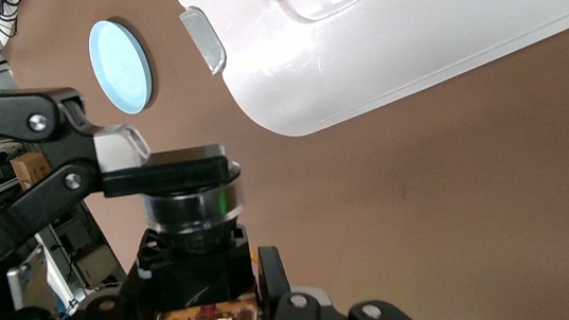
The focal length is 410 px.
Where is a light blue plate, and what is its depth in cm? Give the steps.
Location: (120, 63)
Opposite edges: (106, 21), (136, 113)
Apparent span = sqrt((136 - 106)^2 + (113 - 21)^2) = 97 px
Actual span: about 18.2 cm
Depth = focal length * actual span / apparent span = 410 * 18.2 / 97 = 76.9 cm
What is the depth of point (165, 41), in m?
0.682
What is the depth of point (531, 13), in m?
0.211
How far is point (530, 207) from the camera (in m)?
0.391
